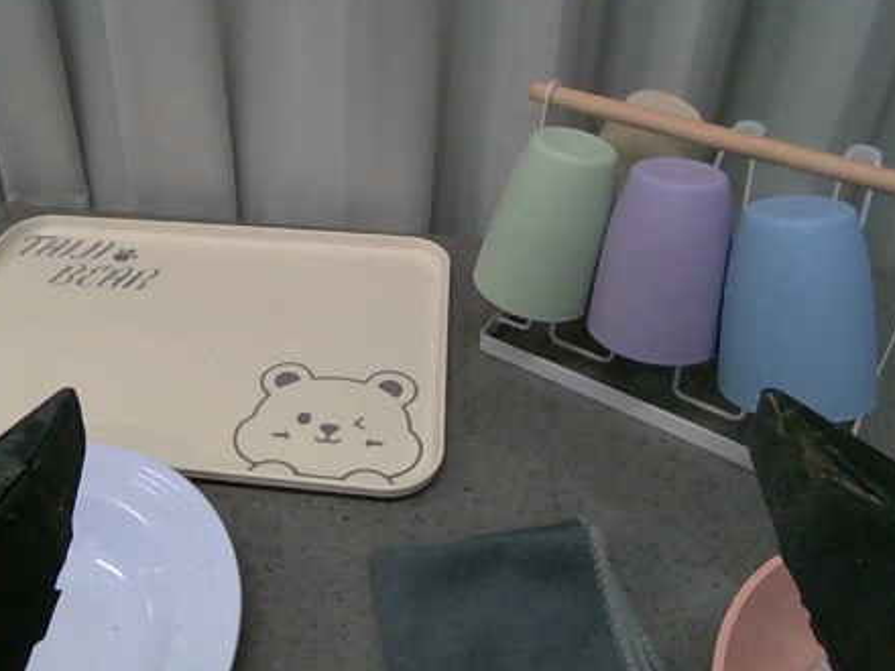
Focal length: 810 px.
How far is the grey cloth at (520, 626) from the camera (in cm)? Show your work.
Real size ~ 12.3 cm
Opposite edges: (381, 648), (633, 610)
Size in the image = sqrt((633 - 381)**2 + (648 - 610)**2) = 255 px
Depth = focal length * real size / size in the image = 810 * 12.3 / 255 = 39.1 cm
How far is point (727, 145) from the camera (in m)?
0.479
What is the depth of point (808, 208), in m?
0.423
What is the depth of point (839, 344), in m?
0.414
